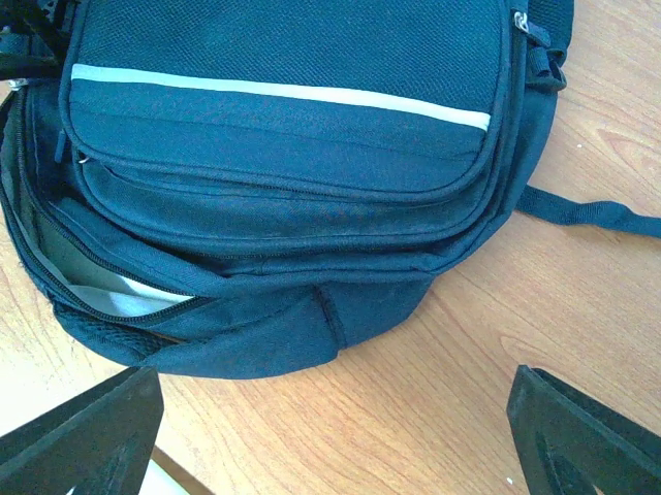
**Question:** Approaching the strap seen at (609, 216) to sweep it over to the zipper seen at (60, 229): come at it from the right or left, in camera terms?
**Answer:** right

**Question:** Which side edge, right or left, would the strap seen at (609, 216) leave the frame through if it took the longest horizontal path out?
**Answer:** left

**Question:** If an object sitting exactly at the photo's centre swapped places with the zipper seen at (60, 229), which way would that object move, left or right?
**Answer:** left

